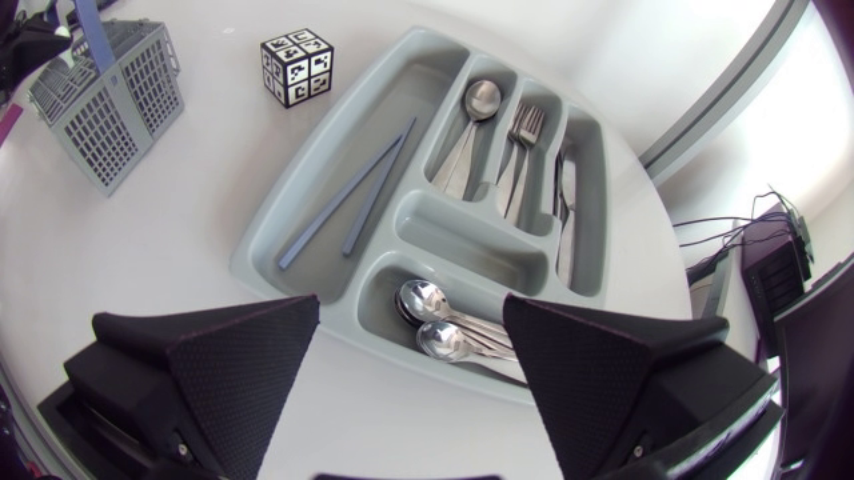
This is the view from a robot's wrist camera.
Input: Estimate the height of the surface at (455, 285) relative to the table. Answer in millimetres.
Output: 33mm
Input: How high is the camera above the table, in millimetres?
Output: 227mm
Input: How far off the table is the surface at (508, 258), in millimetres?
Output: 22mm
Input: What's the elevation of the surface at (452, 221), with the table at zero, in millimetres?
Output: 31mm
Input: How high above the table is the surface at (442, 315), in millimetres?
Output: 17mm
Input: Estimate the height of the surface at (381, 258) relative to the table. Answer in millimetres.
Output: 40mm
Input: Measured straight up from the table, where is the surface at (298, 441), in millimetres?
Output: 0mm
